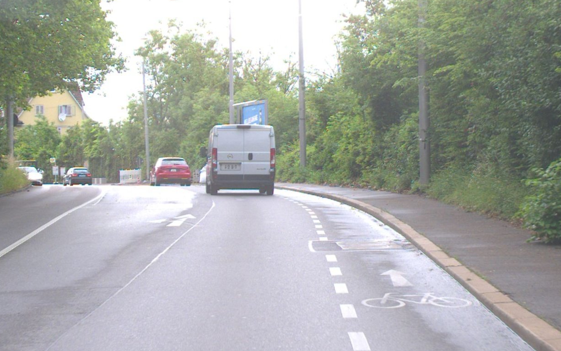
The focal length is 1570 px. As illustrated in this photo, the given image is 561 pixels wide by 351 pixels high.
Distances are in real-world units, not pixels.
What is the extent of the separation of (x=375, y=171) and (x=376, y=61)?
16.4 ft

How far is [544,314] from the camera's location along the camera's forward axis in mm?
12610

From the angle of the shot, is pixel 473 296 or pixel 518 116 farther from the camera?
pixel 518 116

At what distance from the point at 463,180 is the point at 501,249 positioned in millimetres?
15801

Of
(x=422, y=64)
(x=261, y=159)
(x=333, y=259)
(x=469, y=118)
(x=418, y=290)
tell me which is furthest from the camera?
(x=261, y=159)

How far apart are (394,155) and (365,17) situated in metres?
8.13

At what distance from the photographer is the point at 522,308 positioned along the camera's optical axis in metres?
13.2

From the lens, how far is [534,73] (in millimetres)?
25140

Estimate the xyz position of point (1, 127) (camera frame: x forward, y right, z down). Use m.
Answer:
(46.99, -8.37, -1.45)

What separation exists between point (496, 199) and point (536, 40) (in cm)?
569

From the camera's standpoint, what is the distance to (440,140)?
130 feet

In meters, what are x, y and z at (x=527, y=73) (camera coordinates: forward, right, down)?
(25.18, 3.94, -1.62)

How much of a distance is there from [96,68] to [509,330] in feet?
149

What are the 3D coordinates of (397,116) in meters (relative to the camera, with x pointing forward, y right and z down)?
(51.41, 3.81, -1.91)

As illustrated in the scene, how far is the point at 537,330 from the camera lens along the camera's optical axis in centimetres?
1164

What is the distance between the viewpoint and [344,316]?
13379mm

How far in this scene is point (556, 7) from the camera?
829 inches

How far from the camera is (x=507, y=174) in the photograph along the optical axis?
103 ft

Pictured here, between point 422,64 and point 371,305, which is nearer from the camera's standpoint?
point 371,305

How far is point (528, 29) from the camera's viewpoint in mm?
21838

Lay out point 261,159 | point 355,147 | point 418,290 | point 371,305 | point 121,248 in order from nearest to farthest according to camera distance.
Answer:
point 371,305 → point 418,290 → point 121,248 → point 261,159 → point 355,147

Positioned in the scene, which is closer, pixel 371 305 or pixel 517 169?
pixel 371 305

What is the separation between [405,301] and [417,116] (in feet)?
114
